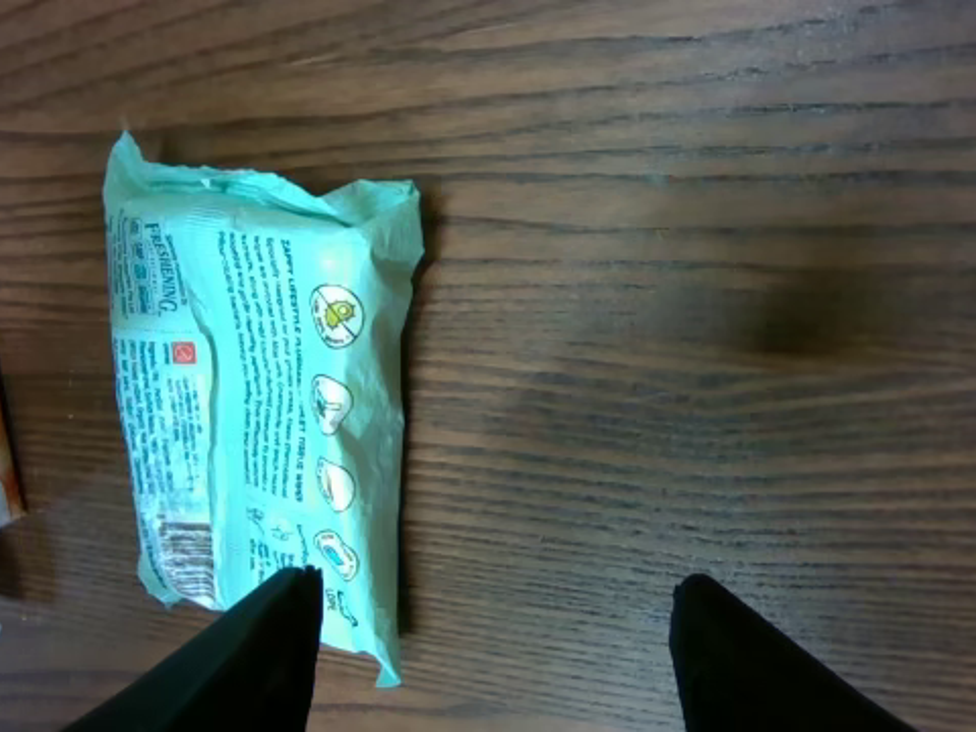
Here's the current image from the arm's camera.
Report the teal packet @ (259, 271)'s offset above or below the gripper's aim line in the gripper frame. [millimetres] up by 33 millimetres
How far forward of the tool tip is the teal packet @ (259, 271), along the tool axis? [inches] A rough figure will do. 2 inches
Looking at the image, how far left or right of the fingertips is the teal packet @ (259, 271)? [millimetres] left by 49 millimetres
